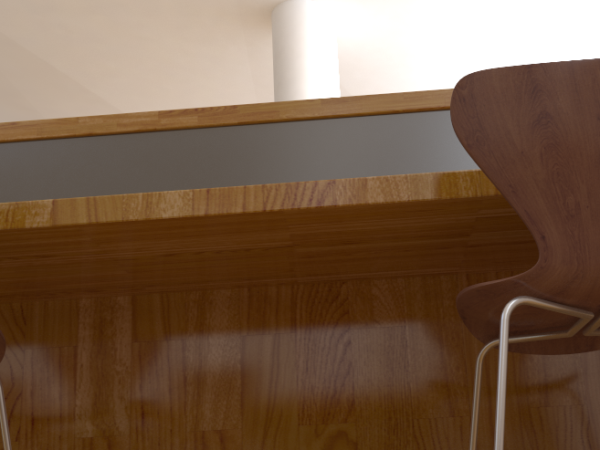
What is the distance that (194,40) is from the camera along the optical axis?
593 cm

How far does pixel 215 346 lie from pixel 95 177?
1.71 ft

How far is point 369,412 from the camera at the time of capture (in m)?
1.64

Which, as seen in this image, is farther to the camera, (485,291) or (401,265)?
(401,265)

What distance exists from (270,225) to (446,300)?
503 millimetres

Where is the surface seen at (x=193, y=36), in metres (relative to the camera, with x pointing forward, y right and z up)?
(5.88, -0.76, 1.34)

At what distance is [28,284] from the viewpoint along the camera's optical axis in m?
1.66

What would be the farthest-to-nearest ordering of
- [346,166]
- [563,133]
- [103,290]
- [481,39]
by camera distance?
[481,39], [346,166], [103,290], [563,133]

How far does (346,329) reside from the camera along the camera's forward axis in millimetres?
1702

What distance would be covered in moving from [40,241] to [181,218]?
27cm

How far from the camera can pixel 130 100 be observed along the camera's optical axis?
695 cm

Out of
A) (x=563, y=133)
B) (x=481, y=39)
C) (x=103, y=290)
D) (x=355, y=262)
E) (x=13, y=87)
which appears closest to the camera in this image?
(x=563, y=133)

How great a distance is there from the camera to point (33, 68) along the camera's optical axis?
6.59m

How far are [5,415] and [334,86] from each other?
4.10 m

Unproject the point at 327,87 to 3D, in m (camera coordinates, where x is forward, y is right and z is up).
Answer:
(5.15, 0.17, 0.87)

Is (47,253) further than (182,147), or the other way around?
(182,147)

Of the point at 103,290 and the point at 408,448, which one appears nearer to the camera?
the point at 408,448

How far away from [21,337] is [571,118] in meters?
1.23

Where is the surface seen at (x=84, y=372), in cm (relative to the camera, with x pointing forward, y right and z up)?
(172, -46, -32)

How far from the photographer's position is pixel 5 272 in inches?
62.1

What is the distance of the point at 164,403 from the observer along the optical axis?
169 centimetres

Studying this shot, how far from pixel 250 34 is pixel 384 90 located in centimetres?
119

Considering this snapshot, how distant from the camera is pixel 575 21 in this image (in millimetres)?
5296
